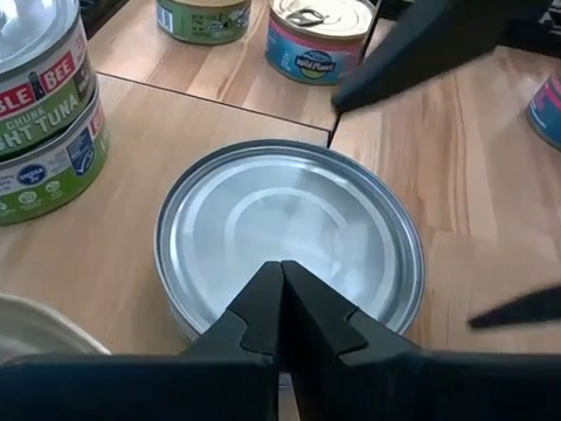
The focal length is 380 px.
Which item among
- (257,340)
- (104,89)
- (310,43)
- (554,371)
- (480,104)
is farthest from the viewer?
(480,104)

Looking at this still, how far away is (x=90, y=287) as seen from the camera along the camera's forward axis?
16.2 centimetres

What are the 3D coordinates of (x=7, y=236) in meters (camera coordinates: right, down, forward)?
(-0.130, 0.013, 0.169)

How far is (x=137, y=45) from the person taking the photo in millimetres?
266

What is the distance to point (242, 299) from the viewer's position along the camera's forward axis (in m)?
0.078

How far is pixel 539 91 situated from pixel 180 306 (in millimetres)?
312

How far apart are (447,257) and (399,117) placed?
0.109m

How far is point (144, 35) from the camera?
275mm

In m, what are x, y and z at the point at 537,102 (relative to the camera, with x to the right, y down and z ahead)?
(0.189, -0.080, 0.294)

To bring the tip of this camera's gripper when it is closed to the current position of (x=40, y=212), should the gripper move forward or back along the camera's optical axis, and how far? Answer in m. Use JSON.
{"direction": "forward", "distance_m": 0.066}

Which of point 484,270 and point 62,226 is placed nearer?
point 62,226

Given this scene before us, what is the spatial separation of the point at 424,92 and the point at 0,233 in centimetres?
28.7

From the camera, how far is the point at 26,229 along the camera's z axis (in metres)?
0.173

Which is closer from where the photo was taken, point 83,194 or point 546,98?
point 83,194

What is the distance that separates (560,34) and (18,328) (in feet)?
1.457

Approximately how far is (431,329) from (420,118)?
0.498 feet

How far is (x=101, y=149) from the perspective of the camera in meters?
0.193

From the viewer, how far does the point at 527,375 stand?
0.037 m

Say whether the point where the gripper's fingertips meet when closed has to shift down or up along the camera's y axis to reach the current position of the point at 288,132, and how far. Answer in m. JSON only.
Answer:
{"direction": "up", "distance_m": 0.069}

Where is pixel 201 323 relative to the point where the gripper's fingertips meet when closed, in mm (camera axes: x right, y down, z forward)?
(-25, 14, 3)

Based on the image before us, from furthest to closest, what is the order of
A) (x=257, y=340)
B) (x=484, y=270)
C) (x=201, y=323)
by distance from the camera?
(x=484, y=270) > (x=201, y=323) > (x=257, y=340)

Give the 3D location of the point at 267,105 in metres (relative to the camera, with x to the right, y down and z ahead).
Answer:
(-0.009, -0.070, 0.253)

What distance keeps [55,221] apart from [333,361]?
0.556 feet

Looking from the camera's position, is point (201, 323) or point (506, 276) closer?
point (201, 323)

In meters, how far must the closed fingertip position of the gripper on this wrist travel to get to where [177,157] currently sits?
0.132

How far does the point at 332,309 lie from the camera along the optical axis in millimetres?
75

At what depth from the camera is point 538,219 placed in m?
0.235
